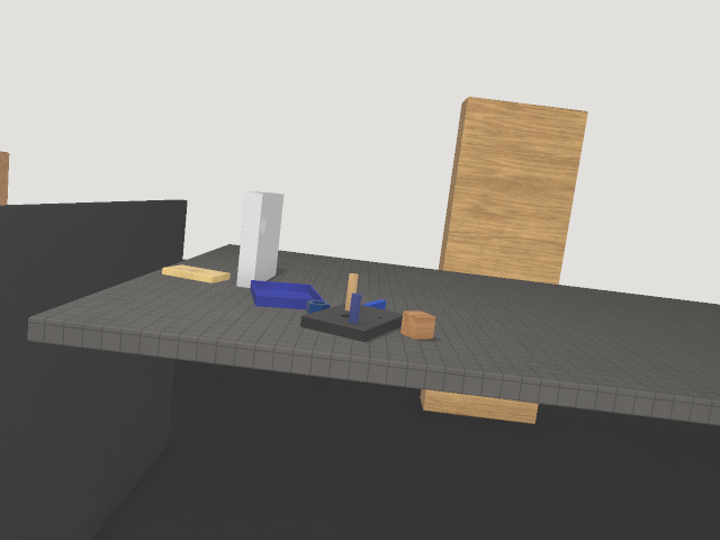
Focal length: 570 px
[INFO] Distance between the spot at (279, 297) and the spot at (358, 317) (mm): 163
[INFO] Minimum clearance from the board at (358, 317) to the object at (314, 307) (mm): 8
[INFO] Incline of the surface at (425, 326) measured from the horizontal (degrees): 90
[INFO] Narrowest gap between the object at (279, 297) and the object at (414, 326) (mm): 146
